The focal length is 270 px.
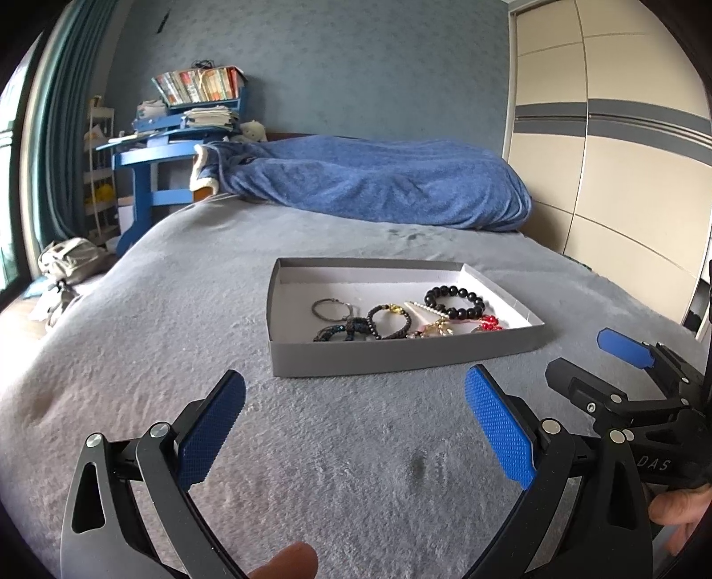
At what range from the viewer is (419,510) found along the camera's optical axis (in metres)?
0.12

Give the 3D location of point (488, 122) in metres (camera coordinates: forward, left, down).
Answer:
(1.599, -1.004, -1.298)

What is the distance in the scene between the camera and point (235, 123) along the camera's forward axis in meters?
1.12

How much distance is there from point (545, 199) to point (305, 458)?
190.1 cm

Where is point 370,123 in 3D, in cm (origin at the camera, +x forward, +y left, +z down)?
(152.4, -9.6, -109.6)

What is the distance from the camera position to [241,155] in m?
0.96

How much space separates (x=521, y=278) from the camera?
1.702ft

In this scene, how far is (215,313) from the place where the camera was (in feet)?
0.89

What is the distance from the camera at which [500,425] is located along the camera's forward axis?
0.08m

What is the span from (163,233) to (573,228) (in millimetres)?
1822

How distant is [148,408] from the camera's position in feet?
0.48

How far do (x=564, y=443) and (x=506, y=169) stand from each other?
4.091 ft

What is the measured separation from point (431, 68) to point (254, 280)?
1.97m

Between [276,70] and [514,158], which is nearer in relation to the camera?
[276,70]

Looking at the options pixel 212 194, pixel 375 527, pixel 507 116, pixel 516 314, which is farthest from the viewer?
pixel 507 116

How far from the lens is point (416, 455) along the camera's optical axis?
0.15 metres

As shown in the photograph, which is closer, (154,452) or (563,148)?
(154,452)

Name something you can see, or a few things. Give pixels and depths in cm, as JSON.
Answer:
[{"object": "bed", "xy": [178, 312], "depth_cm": 25.8}]
